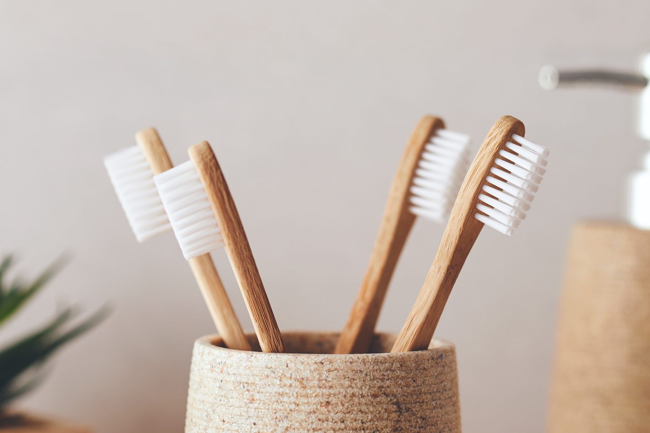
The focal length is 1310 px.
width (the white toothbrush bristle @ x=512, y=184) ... 1.3 cm
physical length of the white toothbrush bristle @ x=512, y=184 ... 2.4 cm
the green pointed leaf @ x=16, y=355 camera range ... 45.2 cm
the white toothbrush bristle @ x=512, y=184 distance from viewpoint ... 35.2 cm
